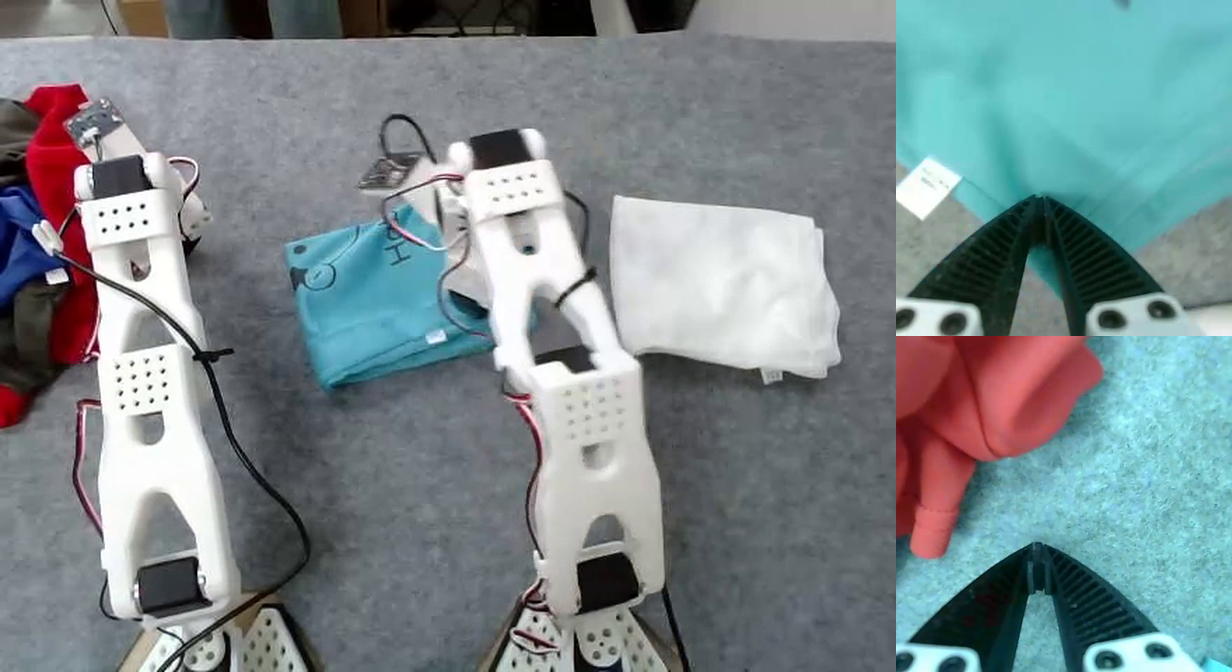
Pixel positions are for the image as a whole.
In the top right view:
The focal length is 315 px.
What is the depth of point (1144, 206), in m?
0.15
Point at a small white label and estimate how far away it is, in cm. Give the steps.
Location: (926, 187)
Edges: (910, 171), (941, 201)
Size in the image = √((941 − 910)² + (201 − 171)²) = 43 px
True size ≈ 2.1 cm
Depth = focal length × true size / size in the image = 315 × 2.1 / 43 = 15.4 cm
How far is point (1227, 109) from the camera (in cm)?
12.8
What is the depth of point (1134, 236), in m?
0.16
